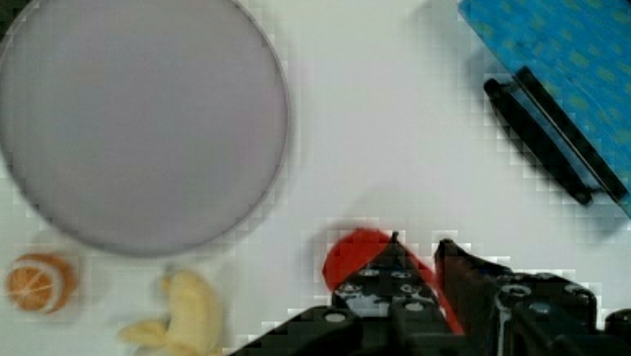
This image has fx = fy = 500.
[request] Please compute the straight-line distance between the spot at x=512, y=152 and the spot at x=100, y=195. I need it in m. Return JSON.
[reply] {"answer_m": 0.333}
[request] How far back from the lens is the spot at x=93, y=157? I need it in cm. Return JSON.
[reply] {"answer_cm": 40.6}
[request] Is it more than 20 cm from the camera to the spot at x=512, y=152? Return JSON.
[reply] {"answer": true}
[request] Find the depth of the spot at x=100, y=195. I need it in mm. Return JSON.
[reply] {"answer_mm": 409}
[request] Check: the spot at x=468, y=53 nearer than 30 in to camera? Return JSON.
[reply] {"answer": true}
